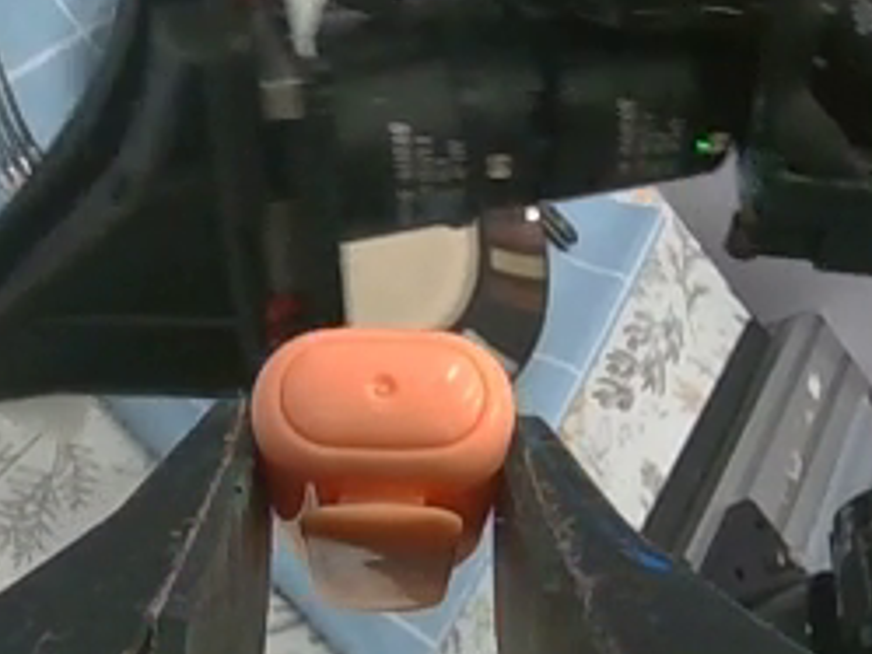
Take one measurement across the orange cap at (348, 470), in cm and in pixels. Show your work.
Actual span ≈ 2.0 cm
Edges: (267, 470), (499, 470)
Apparent span = 499 − 267 = 232 px
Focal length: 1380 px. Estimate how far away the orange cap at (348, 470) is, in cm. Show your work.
Depth = focal length × actual span ÷ apparent span = 1380 × 2.0 ÷ 232 = 11.9 cm
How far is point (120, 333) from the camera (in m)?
0.337
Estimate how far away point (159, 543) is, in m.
0.101
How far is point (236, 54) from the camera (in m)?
0.284
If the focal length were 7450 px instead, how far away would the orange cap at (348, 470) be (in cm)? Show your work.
Depth = focal length × actual span ÷ apparent span = 7450 × 2.0 ÷ 232 = 64.2 cm
